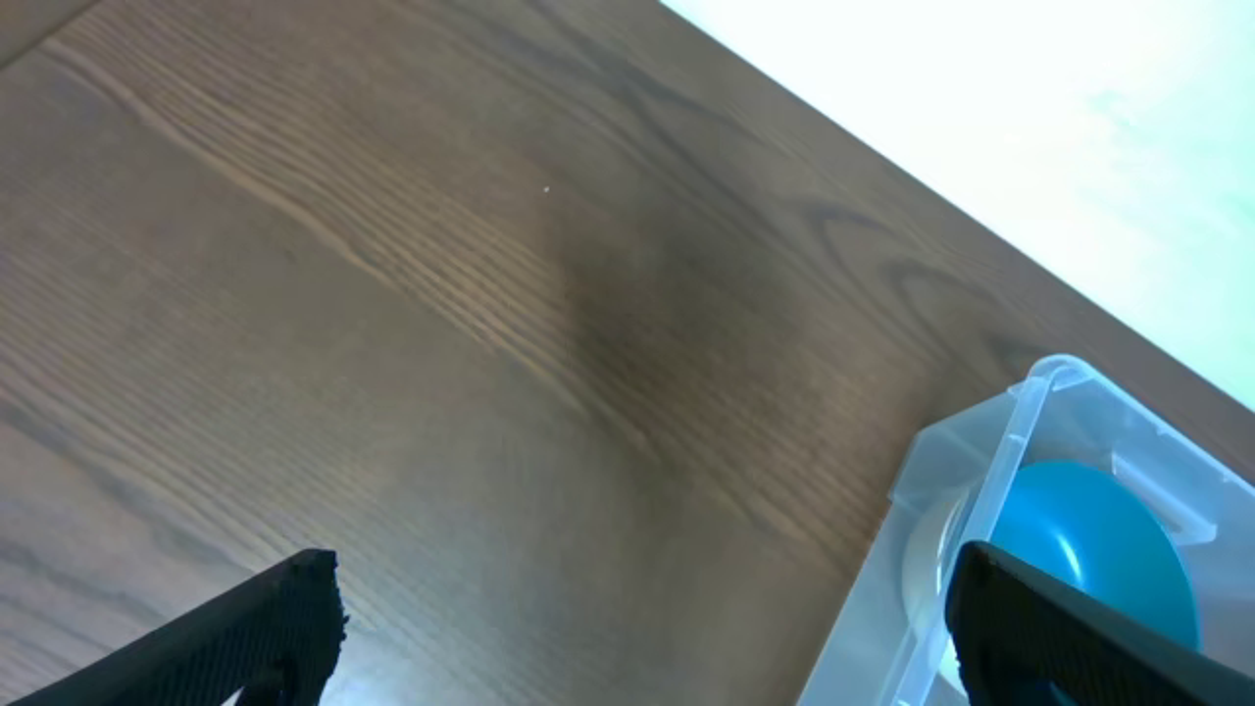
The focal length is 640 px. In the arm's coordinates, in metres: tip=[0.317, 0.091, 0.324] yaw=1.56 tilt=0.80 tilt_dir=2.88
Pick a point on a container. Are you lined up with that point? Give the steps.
Container: at (1065, 418)
Spot straight below the gripper: (496, 561)
Error right in the picture ≈ 0.350 m
Error up in the picture ≈ 0.093 m
Picture right, in the arm's axes = (cos(yaw), sin(yaw)) = (cos(1.56), sin(1.56)) = (0.011, 1.000)
Picture up, in the arm's axes = (-sin(yaw), cos(yaw)) = (-1.000, 0.011)
Move = error right * picture right + error up * picture up = 0.350 * (0.011, 1.000) + 0.093 * (-1.000, 0.011) = (-0.089, 0.351) m
Target = tip + move = (0.317, 0.091) + (-0.089, 0.351) = (0.228, 0.442) m
Length of the move = sqrt((-0.089)^2 + 0.351^2) = 0.362 m
Lined up (within 0.02 m)? 0.362 >= 0.02, so no
